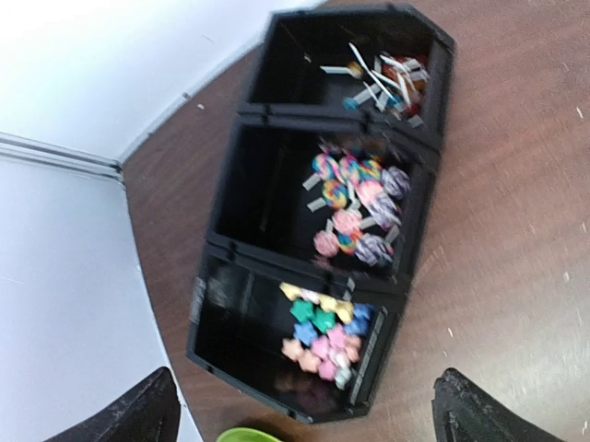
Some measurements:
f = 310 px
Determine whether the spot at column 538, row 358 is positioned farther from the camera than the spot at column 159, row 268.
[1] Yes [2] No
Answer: 2
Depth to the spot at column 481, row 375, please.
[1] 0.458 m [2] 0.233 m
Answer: 2
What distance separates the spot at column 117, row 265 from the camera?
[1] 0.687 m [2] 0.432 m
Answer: 2
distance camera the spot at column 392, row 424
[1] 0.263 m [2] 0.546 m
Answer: 1
